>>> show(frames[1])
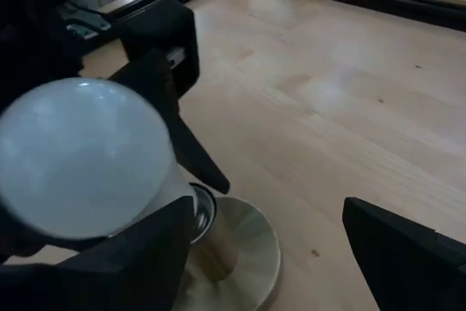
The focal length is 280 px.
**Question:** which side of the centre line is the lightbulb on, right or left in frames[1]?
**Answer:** left

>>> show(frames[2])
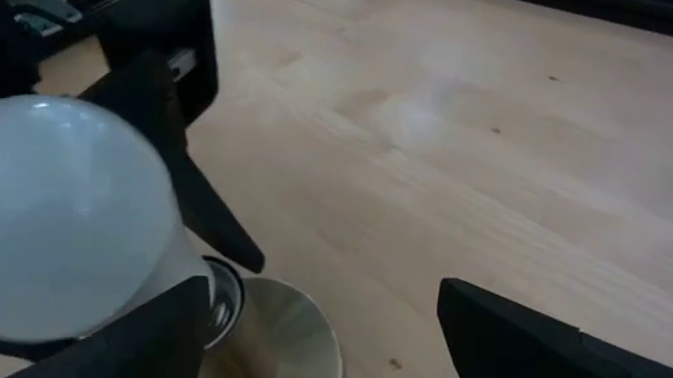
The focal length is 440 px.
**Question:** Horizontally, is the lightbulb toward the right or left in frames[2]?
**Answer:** left

